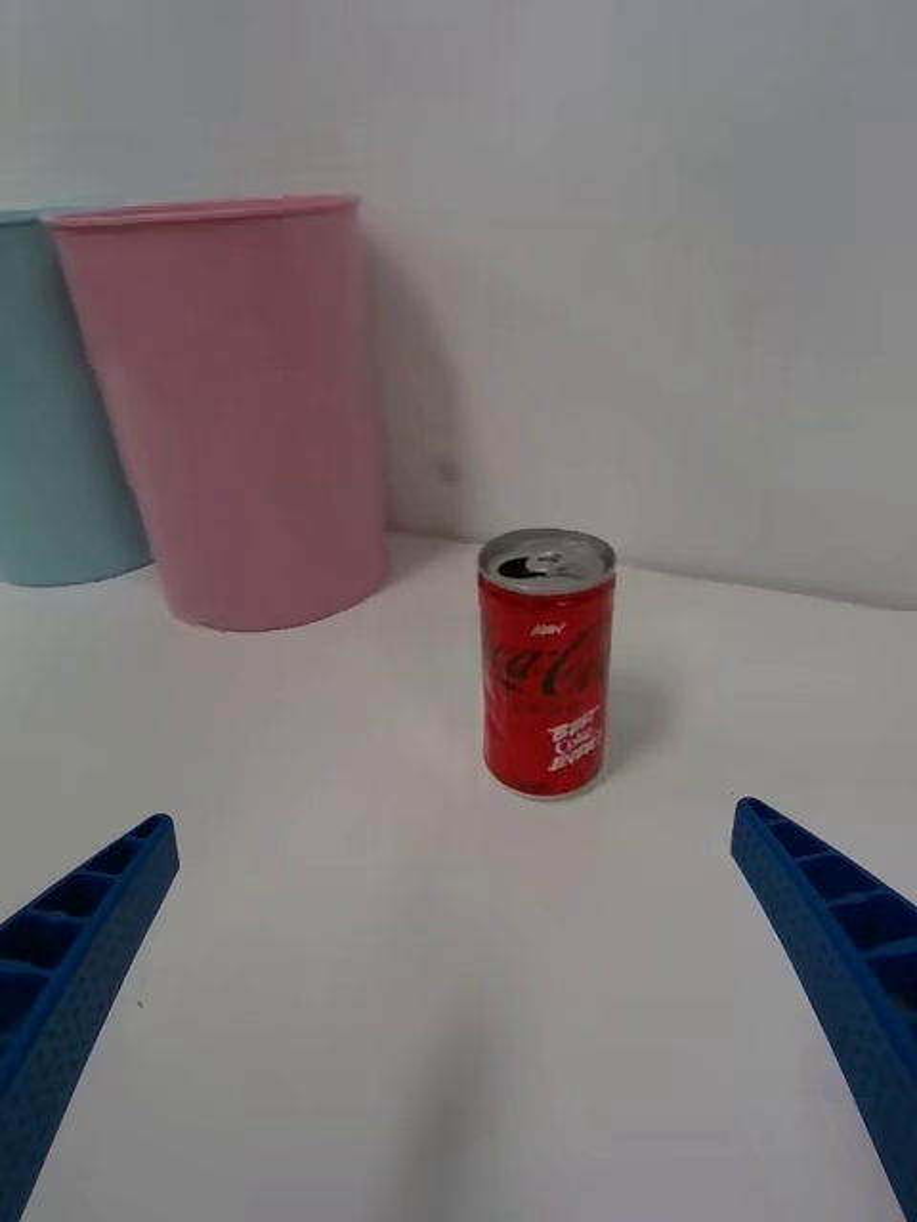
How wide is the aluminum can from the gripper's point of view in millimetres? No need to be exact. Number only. 49
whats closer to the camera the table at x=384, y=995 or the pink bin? table
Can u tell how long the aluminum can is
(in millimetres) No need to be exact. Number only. 111
